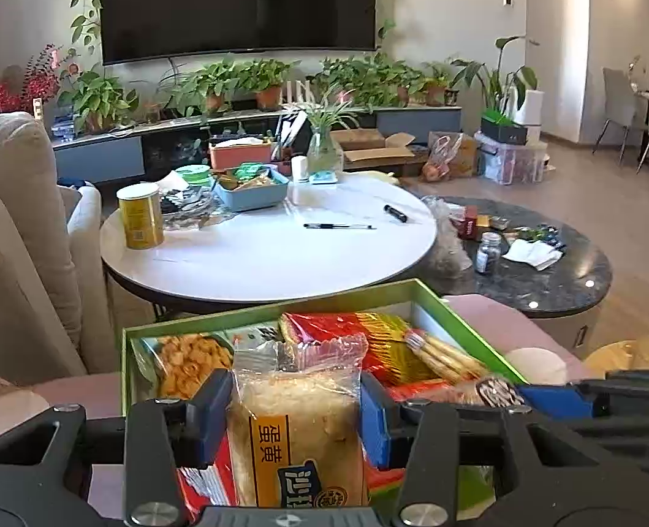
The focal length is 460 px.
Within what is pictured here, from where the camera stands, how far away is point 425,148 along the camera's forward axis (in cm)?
263.9

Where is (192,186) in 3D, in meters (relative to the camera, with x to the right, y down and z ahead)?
(-0.319, -0.189, 1.079)

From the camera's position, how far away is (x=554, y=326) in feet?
2.816

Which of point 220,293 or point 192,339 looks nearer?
point 192,339

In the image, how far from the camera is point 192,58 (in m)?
2.205

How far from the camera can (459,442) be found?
0.303ft

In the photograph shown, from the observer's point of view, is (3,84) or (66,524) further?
(3,84)

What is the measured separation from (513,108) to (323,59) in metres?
1.311

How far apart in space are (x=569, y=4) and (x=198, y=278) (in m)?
4.336

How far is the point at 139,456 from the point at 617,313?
6.307 feet

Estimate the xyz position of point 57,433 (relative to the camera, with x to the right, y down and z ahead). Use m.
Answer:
(-0.054, 0.035, 0.077)

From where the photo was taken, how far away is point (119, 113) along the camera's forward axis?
6.631 feet

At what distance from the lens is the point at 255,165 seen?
1.135 metres

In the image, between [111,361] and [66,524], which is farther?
[111,361]

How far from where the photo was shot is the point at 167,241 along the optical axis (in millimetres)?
898

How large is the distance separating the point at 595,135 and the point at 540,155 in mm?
1868

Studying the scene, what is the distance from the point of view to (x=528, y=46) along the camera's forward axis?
332.9 centimetres

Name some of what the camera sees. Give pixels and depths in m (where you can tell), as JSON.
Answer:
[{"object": "white round table", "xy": [275, 254], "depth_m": 0.844}, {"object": "green box", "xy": [465, 321]}, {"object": "clear-wrapped bread pack", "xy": [296, 434]}]
